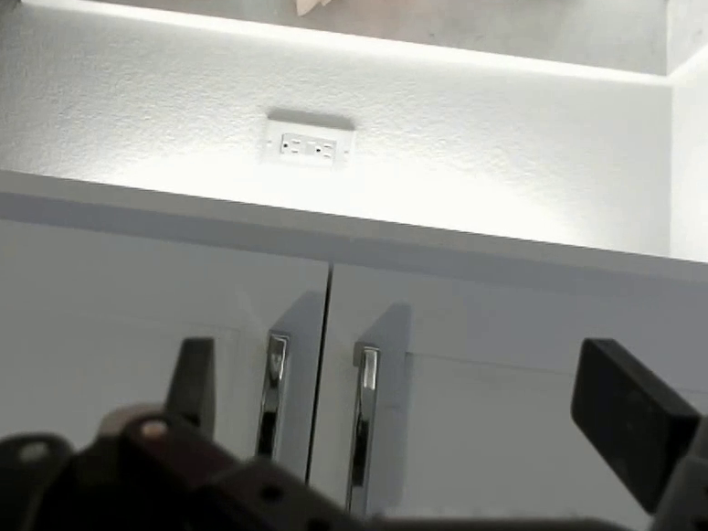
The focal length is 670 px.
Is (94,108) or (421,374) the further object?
(94,108)

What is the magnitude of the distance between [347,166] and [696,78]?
0.44m

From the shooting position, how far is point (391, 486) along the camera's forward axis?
0.45 meters

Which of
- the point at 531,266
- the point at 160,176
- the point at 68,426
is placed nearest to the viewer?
the point at 68,426

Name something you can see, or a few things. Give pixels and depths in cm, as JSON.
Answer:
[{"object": "wall outlet", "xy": [308, 145], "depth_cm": 85.5}, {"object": "metal handle", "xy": [274, 388], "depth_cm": 45.7}]

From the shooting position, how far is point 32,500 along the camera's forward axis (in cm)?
9.0

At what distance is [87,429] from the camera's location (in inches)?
17.04

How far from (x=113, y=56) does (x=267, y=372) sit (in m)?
0.56

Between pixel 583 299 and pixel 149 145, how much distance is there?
55.2 cm

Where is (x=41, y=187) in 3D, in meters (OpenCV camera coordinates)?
(-0.229, -0.058, 0.470)

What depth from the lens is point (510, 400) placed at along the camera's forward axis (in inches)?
18.94

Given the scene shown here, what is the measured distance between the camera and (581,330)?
0.50 m

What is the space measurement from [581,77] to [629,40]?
8.2 cm

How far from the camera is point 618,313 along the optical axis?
508 mm

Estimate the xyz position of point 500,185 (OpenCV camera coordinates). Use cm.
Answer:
(18.2, -10.1, 88.5)

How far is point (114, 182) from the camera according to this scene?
80.4 cm

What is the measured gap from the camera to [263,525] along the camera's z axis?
0.08 metres

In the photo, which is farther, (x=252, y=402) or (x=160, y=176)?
(x=160, y=176)
